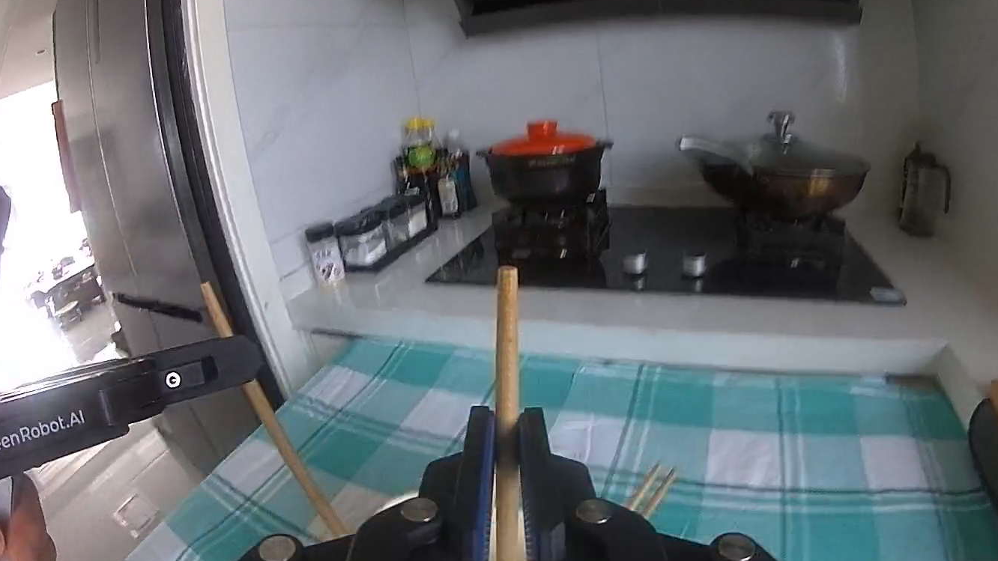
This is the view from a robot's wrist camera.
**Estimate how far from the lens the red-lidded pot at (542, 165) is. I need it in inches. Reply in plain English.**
Around 29.1 in.

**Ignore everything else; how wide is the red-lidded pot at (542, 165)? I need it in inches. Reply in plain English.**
7.9 in, roughly.

